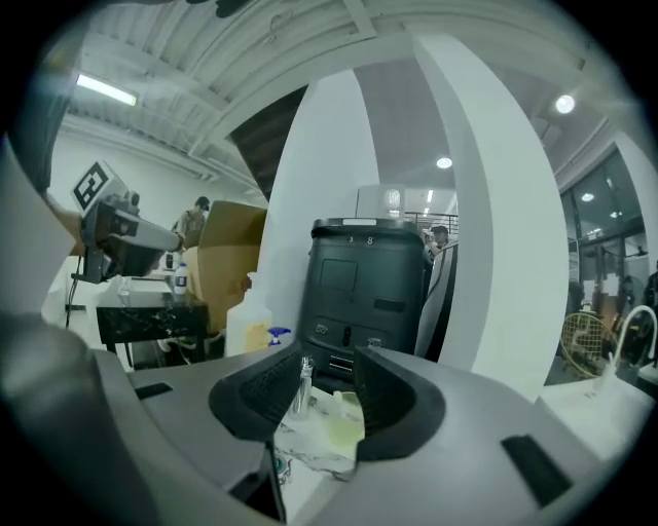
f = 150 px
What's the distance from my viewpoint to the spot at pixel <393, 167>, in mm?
Approx. 4740 millimetres.
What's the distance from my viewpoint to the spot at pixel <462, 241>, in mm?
Approx. 374 millimetres.
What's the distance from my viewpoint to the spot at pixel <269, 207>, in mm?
Approx. 780 millimetres.
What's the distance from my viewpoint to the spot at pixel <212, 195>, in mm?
Approx. 2448 millimetres.
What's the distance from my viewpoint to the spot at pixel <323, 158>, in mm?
Approx. 1028 millimetres.
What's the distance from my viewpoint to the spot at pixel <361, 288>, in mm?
Approx. 608 millimetres.
